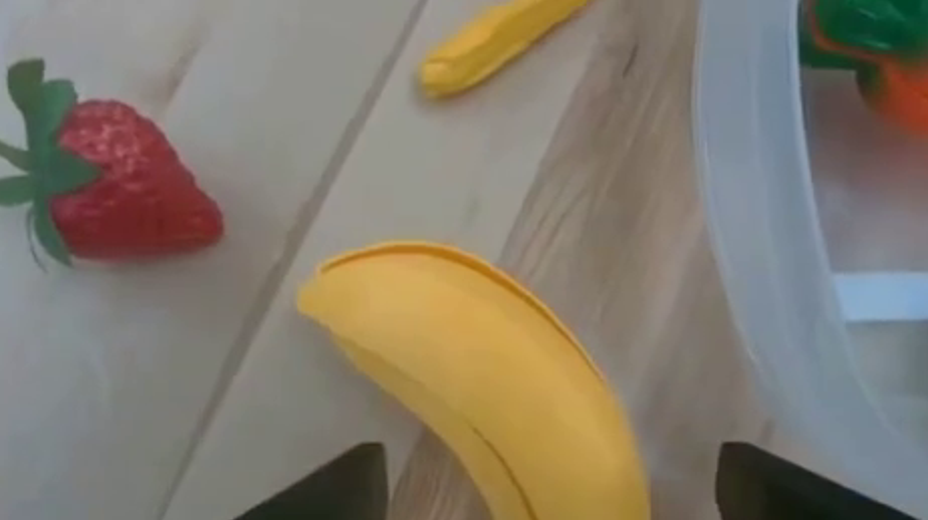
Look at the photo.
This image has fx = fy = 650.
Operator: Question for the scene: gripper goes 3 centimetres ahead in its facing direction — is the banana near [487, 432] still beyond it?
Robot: No
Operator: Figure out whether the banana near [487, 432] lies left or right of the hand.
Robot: left
